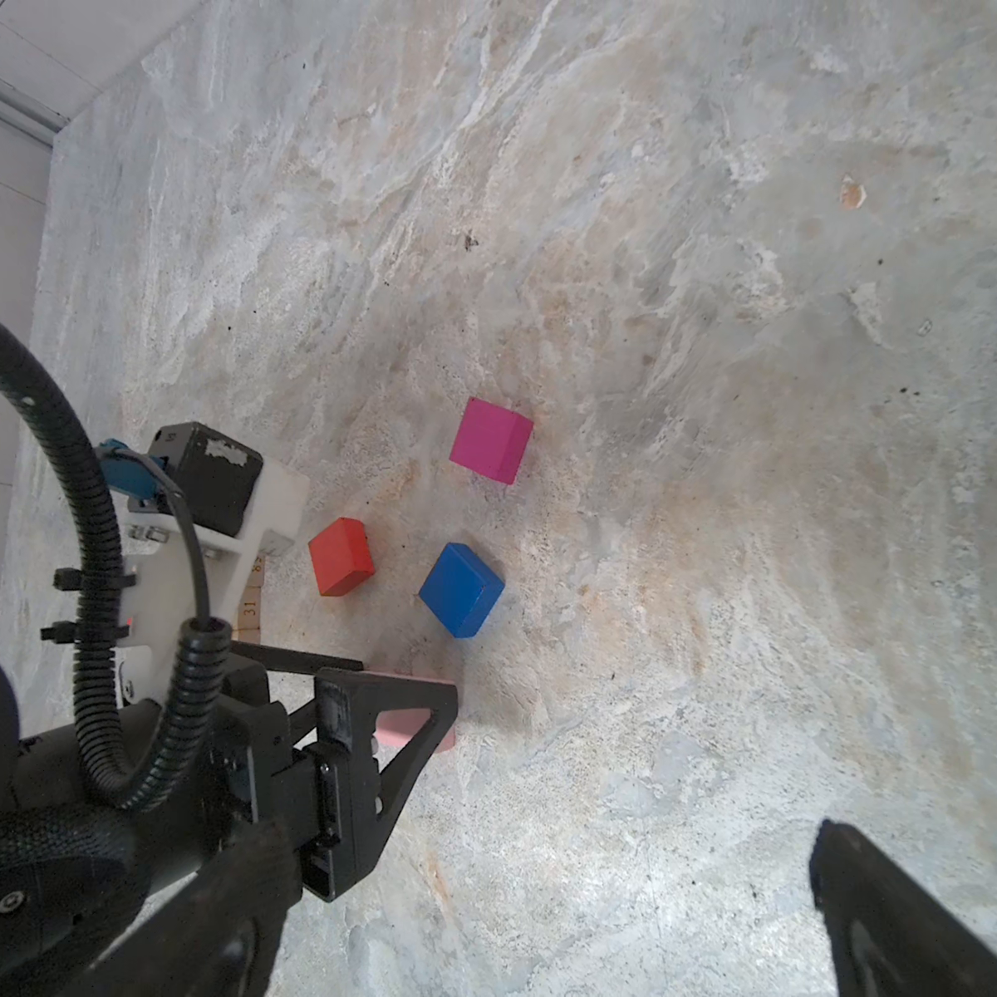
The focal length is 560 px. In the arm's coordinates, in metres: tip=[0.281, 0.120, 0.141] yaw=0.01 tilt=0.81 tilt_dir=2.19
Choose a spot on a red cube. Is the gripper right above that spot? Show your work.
Red cube: at (340, 552)
Going straight down, the gripper lands at: (723, 739)
Error right in the image: about -0.189 m
Error up in the image: about 0.077 m
Image right, in the arm's axes = (cos(yaw), sin(yaw)) = (cos(0.01), sin(0.01)) = (1.000, 0.010)
Image up, in the arm's axes = (-sin(yaw), cos(yaw)) = (-0.010, 1.000)
Move = error right * image right + error up * image up = -0.189 * (1.000, 0.010) + 0.077 * (-0.010, 1.000) = (-0.190, 0.075) m
Goal = tip + move = (0.281, 0.120) + (-0.190, 0.075) = (0.091, 0.195) m
Length of the move = sqrt((-0.190)^2 + 0.075^2) = 0.204 m
Lined up (within 0.02 m)? 0.204 >= 0.02, so no
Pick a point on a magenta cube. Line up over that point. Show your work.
Magenta cube: at (489, 444)
Going straight down, the gripper lands at: (723, 739)
Error right in the image: about -0.093 m
Error up in the image: about 0.114 m
Image right, in the arm's axes = (cos(yaw), sin(yaw)) = (cos(0.01), sin(0.01)) = (1.000, 0.010)
Image up, in the arm's axes = (-sin(yaw), cos(yaw)) = (-0.010, 1.000)
Move = error right * image right + error up * image up = -0.093 * (1.000, 0.010) + 0.114 * (-0.010, 1.000) = (-0.094, 0.113) m
Goal = tip + move = (0.281, 0.120) + (-0.094, 0.113) = (0.187, 0.233) m
Length of the move = sqrt((-0.094)^2 + 0.113^2) = 0.147 m
Already lined up (within 0.02 m)? 0.147 >= 0.02, so no
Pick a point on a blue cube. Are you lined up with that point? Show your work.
Blue cube: at (462, 590)
Going straight down, the gripper lands at: (723, 739)
Error right in the image: about -0.108 m
Error up in the image: about 0.054 m
Image right, in the arm's axes = (cos(yaw), sin(yaw)) = (cos(0.01), sin(0.01)) = (1.000, 0.010)
Image up, in the arm's axes = (-sin(yaw), cos(yaw)) = (-0.010, 1.000)
Move = error right * image right + error up * image up = -0.108 * (1.000, 0.010) + 0.054 * (-0.010, 1.000) = (-0.109, 0.053) m
Goal = tip + move = (0.281, 0.120) + (-0.109, 0.053) = (0.172, 0.173) m
Length of the move = sqrt((-0.109)^2 + 0.053^2) = 0.121 m
Lined up (within 0.02 m)? 0.121 >= 0.02, so no
